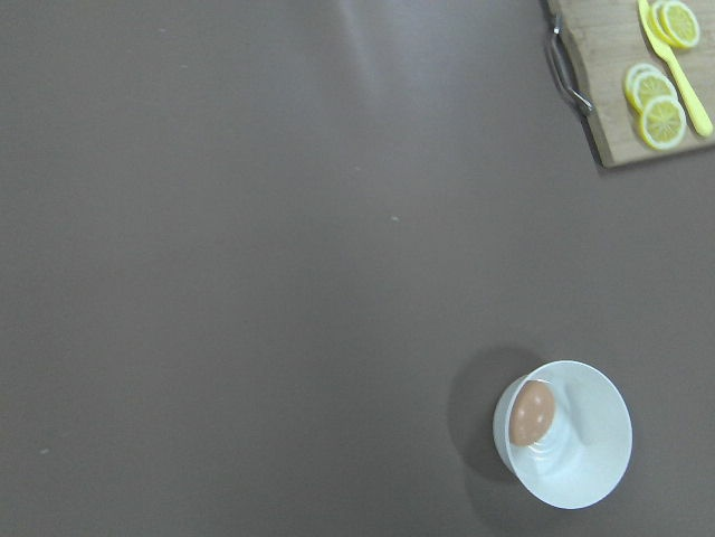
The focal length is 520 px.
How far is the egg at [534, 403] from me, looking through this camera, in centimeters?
43.7 centimeters.
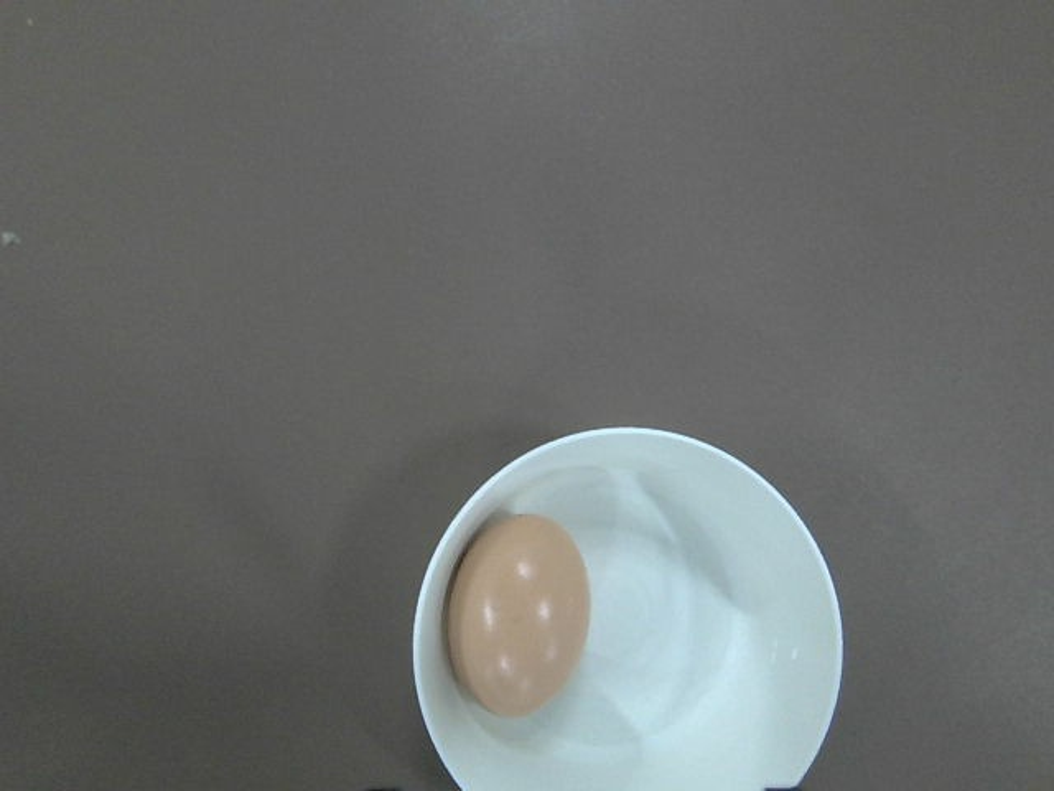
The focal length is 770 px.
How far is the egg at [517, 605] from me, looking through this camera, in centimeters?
21.8 centimeters.
